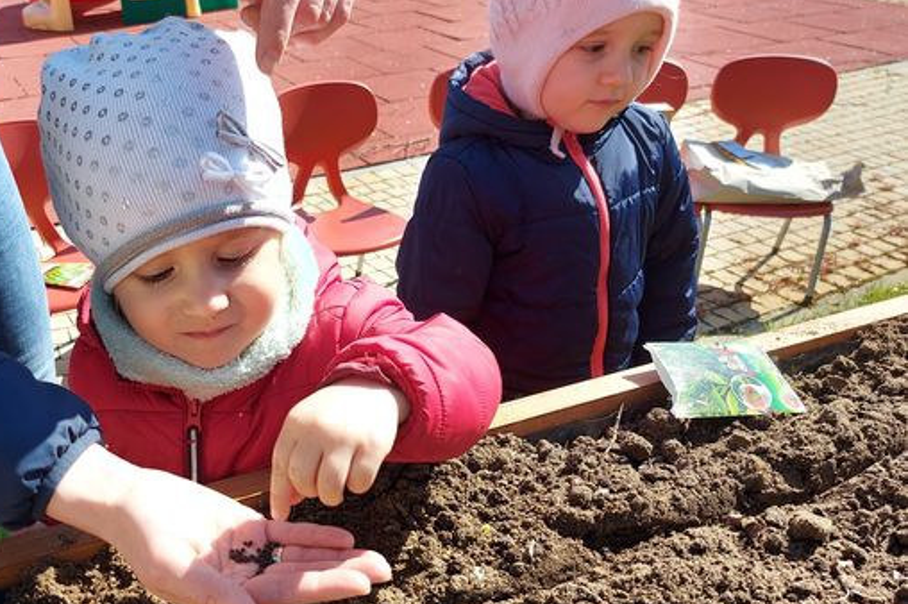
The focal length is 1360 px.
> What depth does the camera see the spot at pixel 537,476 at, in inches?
Roughly 41.6 in from the viewpoint.
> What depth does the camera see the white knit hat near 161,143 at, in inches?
Roughly 39.6 in from the viewpoint.
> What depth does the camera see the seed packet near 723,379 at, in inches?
Roughly 44.1 in from the viewpoint.
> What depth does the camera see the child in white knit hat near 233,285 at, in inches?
Roughly 40.4 in from the viewpoint.
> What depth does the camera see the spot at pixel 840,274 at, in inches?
Roughly 97.2 in from the viewpoint.
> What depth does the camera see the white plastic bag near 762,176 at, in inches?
Roughly 90.2 in from the viewpoint.
